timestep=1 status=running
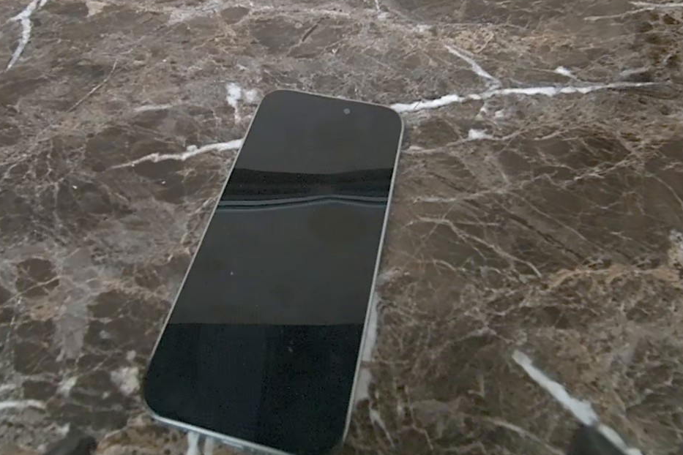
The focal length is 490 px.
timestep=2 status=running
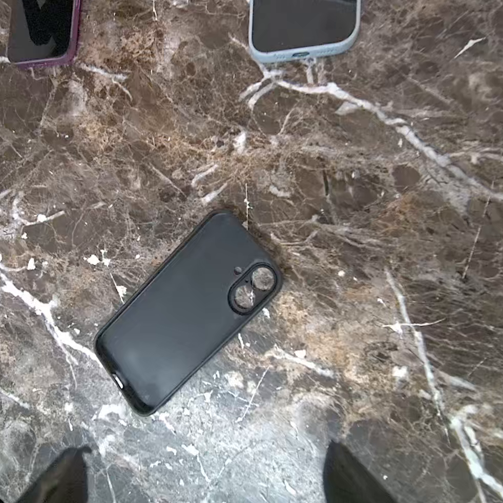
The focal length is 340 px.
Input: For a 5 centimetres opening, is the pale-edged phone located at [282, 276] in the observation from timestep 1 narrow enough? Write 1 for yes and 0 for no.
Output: 0
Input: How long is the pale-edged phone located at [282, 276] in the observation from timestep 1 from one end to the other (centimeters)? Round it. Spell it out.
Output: Fourteen centimetres
